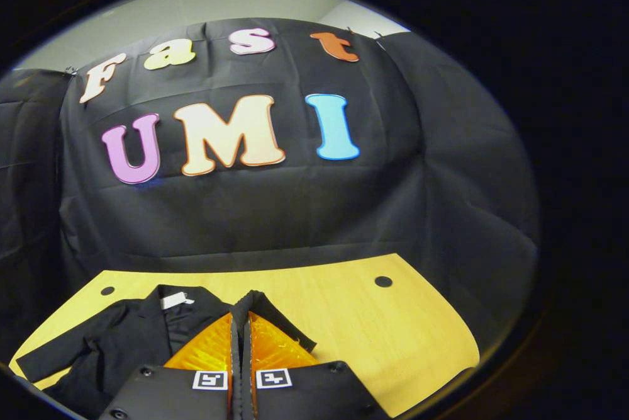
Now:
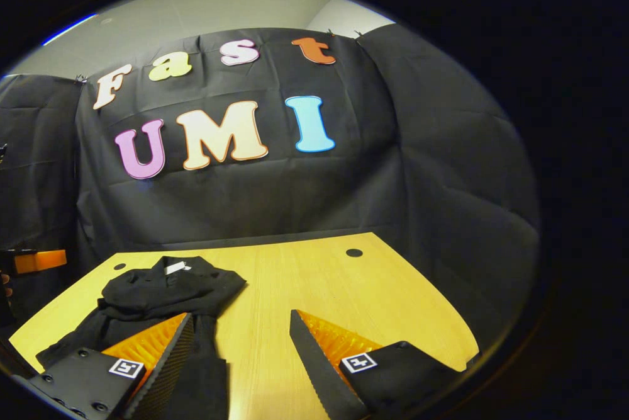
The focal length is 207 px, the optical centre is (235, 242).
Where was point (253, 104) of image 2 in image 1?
[268, 100]
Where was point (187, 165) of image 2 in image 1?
[187, 169]
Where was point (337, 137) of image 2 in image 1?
[362, 144]
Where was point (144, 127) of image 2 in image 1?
[136, 123]
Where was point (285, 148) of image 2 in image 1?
[305, 154]
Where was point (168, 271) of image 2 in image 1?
[165, 304]
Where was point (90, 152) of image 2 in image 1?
[76, 152]
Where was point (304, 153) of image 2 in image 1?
[326, 160]
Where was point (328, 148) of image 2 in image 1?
[352, 156]
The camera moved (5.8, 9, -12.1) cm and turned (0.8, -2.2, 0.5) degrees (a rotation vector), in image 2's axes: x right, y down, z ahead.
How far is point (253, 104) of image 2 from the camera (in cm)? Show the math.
Match in image 1: (268, 100)
Lens distortion: too large to triangulate
Depth ≈ 67.9 cm
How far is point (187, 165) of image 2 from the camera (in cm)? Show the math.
Match in image 1: (187, 169)
Lens distortion: too large to triangulate
Depth ≈ 83.3 cm
